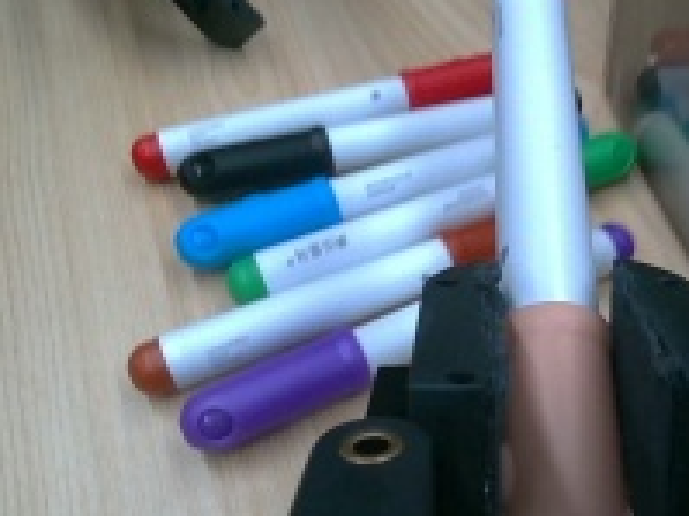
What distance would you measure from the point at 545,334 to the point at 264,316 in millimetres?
127

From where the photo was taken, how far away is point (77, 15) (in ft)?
1.04

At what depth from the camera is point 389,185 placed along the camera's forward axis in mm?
232

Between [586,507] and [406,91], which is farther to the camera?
[406,91]

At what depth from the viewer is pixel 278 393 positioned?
192mm

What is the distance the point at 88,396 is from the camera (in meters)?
0.21

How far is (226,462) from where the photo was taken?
198 mm

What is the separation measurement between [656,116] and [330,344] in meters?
0.13

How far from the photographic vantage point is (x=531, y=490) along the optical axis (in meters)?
0.08

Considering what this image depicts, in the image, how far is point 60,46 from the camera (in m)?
0.31

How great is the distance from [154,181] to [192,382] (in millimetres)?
82

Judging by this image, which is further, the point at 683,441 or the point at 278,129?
the point at 278,129

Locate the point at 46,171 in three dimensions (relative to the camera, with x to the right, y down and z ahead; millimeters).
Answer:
(-94, -28, 266)

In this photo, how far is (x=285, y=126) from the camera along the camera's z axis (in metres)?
0.25

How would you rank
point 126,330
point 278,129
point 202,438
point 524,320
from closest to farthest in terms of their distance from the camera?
point 524,320 < point 202,438 < point 126,330 < point 278,129

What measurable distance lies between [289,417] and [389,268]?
49mm

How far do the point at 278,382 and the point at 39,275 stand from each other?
0.09m

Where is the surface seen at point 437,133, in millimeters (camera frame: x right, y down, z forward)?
(31, -41, 247)

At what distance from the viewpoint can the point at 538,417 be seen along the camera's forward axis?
84 mm

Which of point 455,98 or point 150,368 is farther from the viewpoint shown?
point 455,98

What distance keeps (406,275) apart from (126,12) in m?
0.18

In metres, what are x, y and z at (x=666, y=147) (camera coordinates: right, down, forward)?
(0.103, -0.036, 0.229)

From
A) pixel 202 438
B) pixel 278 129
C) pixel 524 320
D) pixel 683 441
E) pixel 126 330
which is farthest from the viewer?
pixel 278 129
